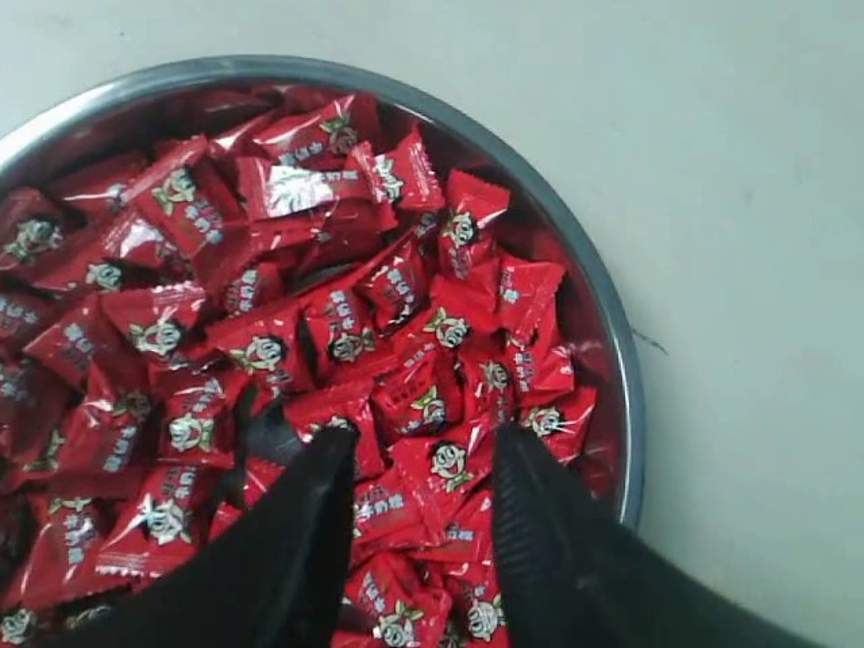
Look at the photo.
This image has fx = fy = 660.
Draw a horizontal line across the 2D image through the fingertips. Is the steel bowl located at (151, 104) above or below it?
Above
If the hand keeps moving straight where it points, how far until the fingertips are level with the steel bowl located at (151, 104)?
Approximately 0.111 meters
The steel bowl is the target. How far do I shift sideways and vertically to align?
0.083 meters left, then 0.055 meters up
